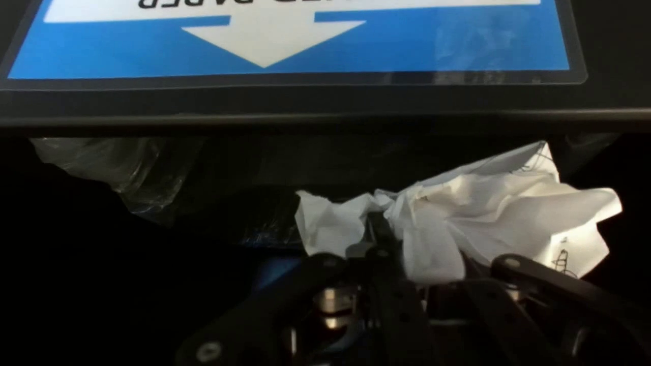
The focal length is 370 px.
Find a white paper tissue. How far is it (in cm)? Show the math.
Location: (494, 209)
Edge pixels: (296, 222), (620, 206)
Size in the image = sqrt((620 - 296)^2 + (222 - 206)^2) = 324 px
True size ≈ 13.2 cm
Distance from the camera = focal length * true size / size in the image = 370 * 13.2 / 324 = 15.1 cm
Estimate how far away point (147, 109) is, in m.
0.186
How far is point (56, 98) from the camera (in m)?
0.193
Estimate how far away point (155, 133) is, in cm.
19.7
